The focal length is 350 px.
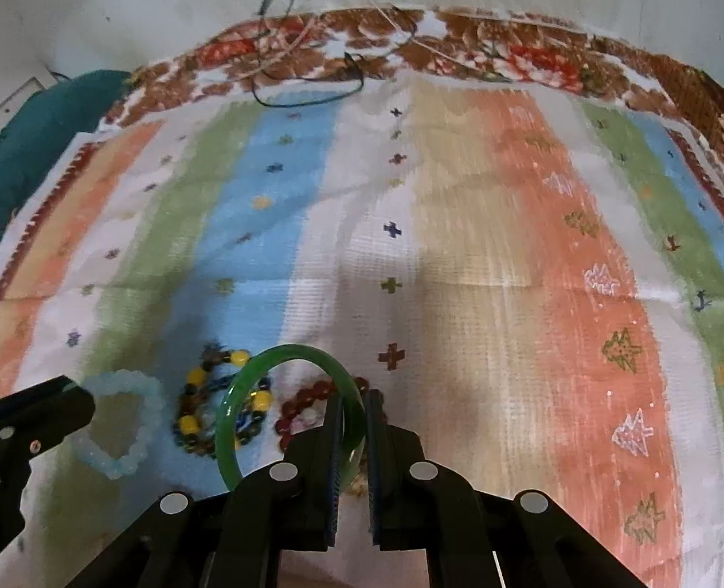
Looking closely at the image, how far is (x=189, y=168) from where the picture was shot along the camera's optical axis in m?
0.417

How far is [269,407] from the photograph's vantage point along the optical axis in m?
0.229

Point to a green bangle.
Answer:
[280, 364]

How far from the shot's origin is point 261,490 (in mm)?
67

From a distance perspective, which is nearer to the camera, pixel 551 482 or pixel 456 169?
pixel 551 482

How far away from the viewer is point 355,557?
0.168 m

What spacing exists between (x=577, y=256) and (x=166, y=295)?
1.256 ft

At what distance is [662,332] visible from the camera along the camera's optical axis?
227mm

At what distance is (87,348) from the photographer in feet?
0.889

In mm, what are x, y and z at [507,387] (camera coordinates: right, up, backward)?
(99, -62, -220)

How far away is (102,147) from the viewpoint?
54.8cm

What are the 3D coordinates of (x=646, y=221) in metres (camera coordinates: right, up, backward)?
(0.328, 0.092, -0.305)

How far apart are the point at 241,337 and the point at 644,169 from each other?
54.8 centimetres

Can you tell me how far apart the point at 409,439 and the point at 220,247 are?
0.290m

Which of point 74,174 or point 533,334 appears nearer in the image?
point 533,334

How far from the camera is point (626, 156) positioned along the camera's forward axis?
372mm

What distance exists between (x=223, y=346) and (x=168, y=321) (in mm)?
69
